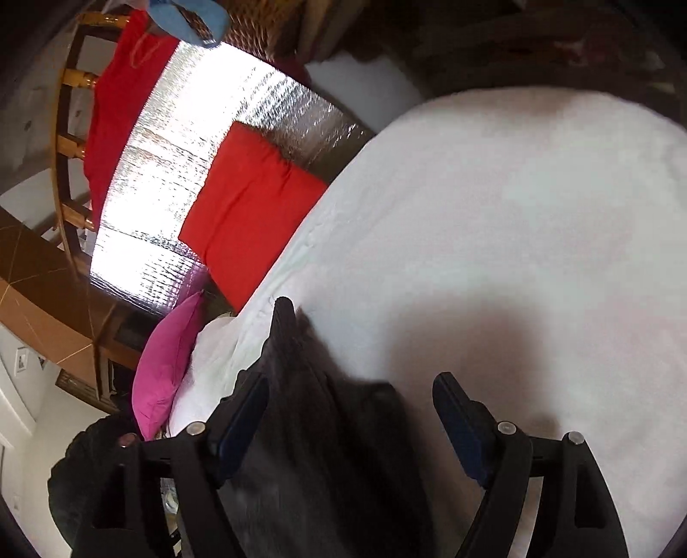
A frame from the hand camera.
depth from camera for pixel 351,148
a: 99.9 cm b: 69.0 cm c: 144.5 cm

b

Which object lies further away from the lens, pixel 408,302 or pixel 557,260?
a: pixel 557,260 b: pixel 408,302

b

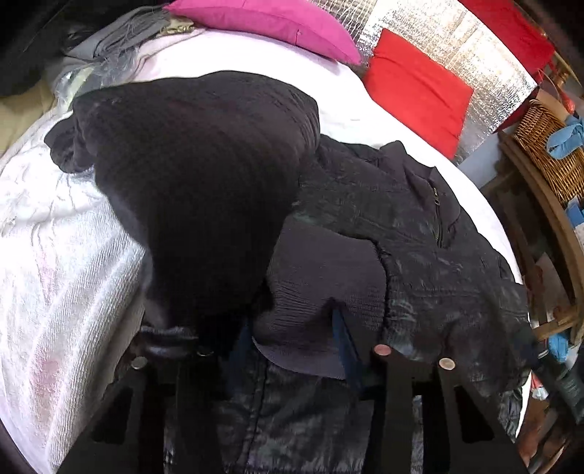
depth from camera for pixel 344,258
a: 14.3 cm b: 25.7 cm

a

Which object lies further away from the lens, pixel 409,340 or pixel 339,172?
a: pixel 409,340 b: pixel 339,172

b

